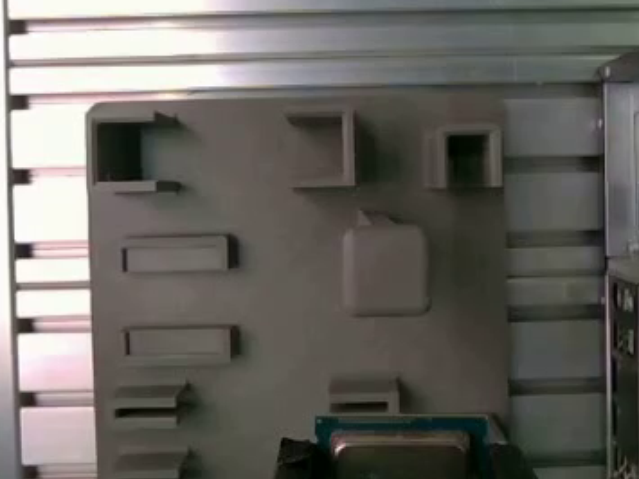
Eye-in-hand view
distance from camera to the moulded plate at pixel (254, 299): 0.378 meters.
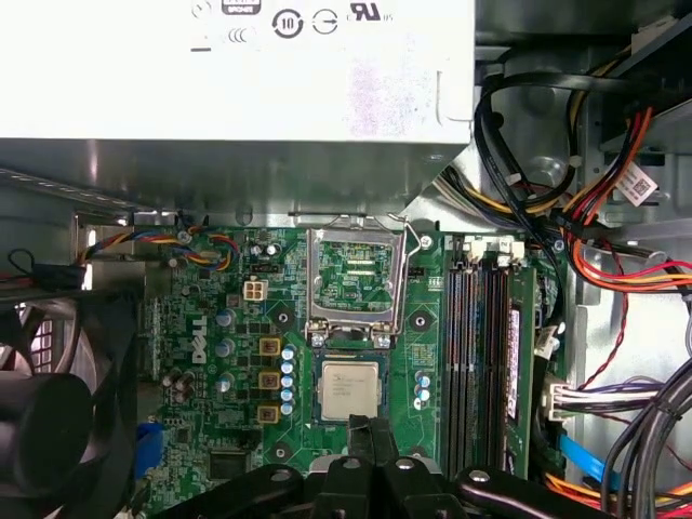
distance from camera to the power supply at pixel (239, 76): 0.094 meters.
